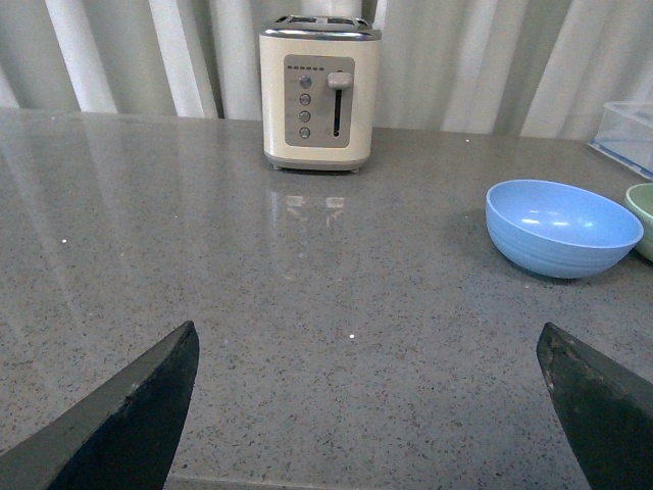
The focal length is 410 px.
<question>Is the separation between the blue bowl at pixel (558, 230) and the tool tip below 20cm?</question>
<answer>no</answer>
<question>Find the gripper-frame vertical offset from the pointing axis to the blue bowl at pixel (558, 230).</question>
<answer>down: 12.3cm</answer>
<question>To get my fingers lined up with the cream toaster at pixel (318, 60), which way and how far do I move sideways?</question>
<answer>left: 1.7cm</answer>
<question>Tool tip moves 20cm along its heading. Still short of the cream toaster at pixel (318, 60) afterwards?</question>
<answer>yes</answer>
